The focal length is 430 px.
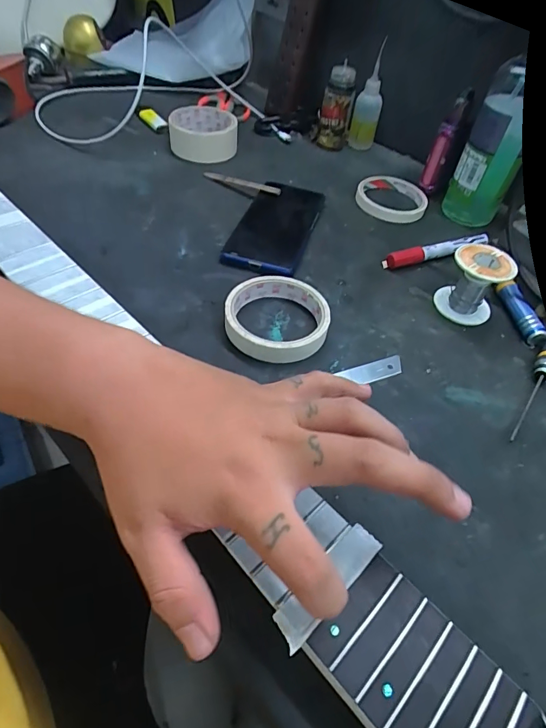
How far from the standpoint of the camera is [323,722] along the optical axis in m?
0.210

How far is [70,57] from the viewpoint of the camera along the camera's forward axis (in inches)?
28.27

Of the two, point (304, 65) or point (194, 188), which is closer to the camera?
point (194, 188)

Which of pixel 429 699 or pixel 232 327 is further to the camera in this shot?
pixel 232 327

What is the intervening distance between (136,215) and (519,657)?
50.2 cm

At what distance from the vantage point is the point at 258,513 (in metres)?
0.193

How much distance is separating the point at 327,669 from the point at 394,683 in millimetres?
31

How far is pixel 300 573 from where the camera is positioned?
18.2 centimetres

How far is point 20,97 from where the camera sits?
0.612 metres

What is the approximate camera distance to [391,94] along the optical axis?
1.982ft

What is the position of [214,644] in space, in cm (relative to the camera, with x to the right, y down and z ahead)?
(-2.6, 12.6, 19.2)

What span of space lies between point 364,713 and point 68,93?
2.733 feet

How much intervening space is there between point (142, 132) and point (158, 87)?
16.2 centimetres

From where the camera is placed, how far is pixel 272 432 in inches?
8.45

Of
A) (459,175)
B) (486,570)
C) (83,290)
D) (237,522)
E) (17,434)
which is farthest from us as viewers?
(17,434)

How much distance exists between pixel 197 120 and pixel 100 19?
0.555 metres

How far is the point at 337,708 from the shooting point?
0.687 ft

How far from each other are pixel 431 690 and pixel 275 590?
83mm

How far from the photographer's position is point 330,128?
620 mm

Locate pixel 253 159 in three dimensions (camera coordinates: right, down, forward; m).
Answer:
(-0.026, -0.277, 0.578)

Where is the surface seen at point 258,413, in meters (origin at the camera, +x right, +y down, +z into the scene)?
(-0.008, 0.026, 0.224)

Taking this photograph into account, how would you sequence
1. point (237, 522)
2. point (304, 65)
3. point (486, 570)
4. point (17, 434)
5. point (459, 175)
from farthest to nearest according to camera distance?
point (17, 434) > point (304, 65) > point (459, 175) > point (486, 570) > point (237, 522)

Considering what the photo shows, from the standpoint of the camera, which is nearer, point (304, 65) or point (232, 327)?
point (232, 327)
